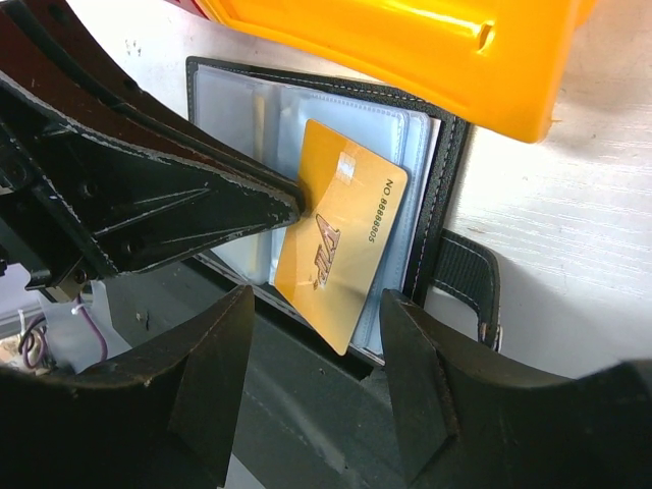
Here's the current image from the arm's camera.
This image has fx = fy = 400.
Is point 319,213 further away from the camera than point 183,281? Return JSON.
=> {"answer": false}
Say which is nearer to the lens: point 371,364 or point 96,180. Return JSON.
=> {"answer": "point 96,180"}
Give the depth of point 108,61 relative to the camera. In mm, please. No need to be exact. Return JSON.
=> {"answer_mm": 154}
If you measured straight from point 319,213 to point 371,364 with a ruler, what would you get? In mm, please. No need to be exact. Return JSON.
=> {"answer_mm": 74}
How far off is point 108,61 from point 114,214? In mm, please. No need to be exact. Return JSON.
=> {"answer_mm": 59}
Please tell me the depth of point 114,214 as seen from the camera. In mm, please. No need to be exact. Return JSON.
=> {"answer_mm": 158}
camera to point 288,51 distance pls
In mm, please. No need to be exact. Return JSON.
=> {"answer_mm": 164}
